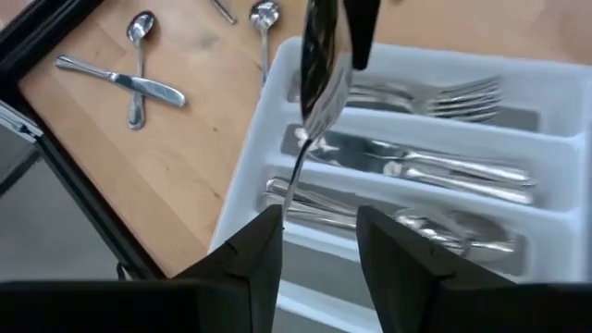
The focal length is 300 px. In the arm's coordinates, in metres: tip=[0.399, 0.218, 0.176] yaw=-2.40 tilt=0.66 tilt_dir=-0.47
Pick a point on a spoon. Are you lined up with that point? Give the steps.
Spoon: at (318, 68)
Going straight down, the gripper lands at: (357, 234)
Gap right in the picture ≈ 0.002 m
Gap up in the picture ≈ 0.050 m
Picture right, in the arm's axes = (cos(yaw), sin(yaw)) = (cos(-2.40), sin(-2.40)) = (-0.737, -0.675)
Picture up, in the arm's axes = (-sin(yaw), cos(yaw)) = (0.675, -0.737)
Move = gap right * picture right + gap up * picture up = 0.002 * (-0.737, -0.675) + 0.050 * (0.675, -0.737) = (0.032, -0.038) m
Goal = tip + move = (0.399, 0.218) + (0.032, -0.038) = (0.431, 0.180) m
Length of the move = sqrt(0.032^2 + (-0.038)^2) = 0.050 m
Lined up (within 0.02 m)? 0.050 >= 0.02, so no
